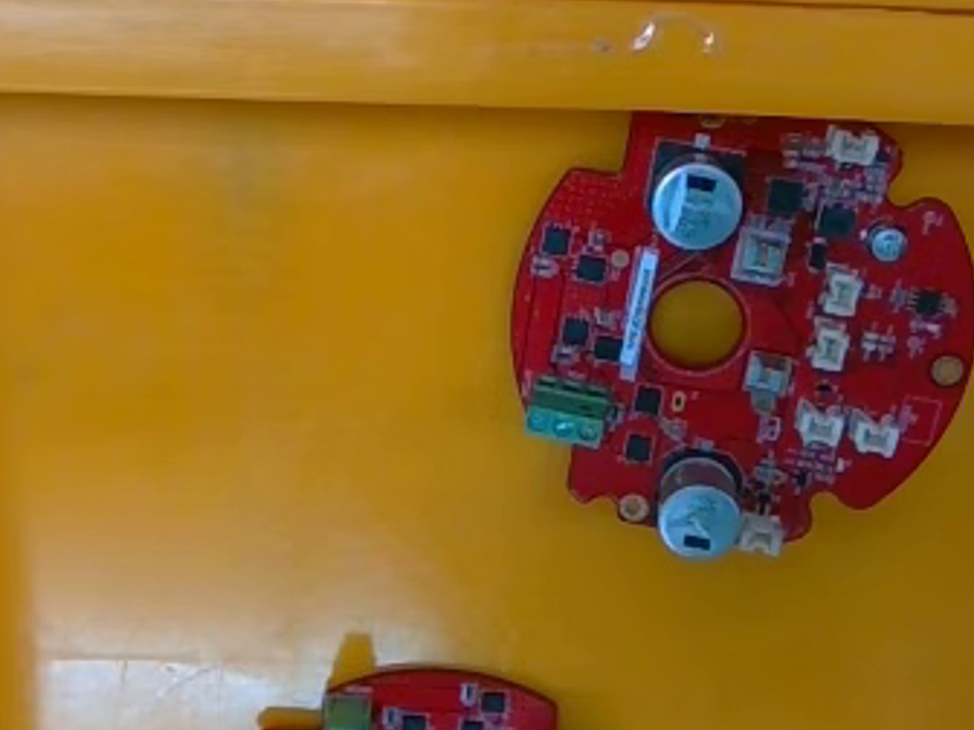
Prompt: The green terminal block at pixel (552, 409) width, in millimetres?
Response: 15

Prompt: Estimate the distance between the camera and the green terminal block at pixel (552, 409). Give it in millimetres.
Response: 226

